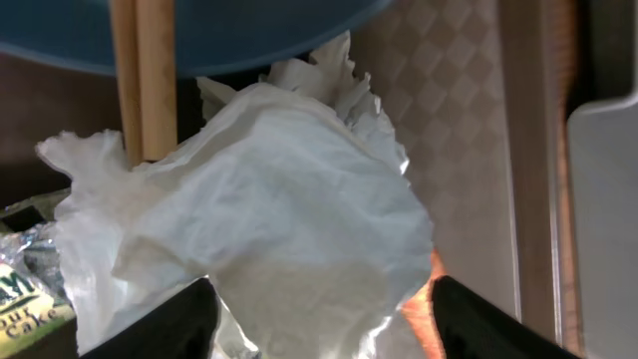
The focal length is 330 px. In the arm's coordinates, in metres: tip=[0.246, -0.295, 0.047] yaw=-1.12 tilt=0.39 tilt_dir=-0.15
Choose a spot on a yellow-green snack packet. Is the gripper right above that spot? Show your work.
Yellow-green snack packet: pixel (34, 313)
Going straight down, the gripper lands at: (318, 294)
Error right in the picture ≈ -0.103 m
Error up in the picture ≈ -0.025 m
Picture right, in the arm's axes = (cos(yaw), sin(yaw)) = (cos(-1.12), sin(-1.12)) = (0.436, -0.900)
Picture up, in the arm's axes = (-sin(yaw), cos(yaw)) = (0.900, 0.436)
Move = error right · picture right + error up · picture up = -0.103 · (0.436, -0.900) + (-0.025) · (0.900, 0.436) = (-0.067, 0.082) m
Target = tip + move = (0.246, -0.295) + (-0.067, 0.082) = (0.179, -0.213) m
Length of the move = √((-0.067)² + 0.082²) = 0.106 m
Lined up (within 0.02 m)? 0.106 ≥ 0.02, so no
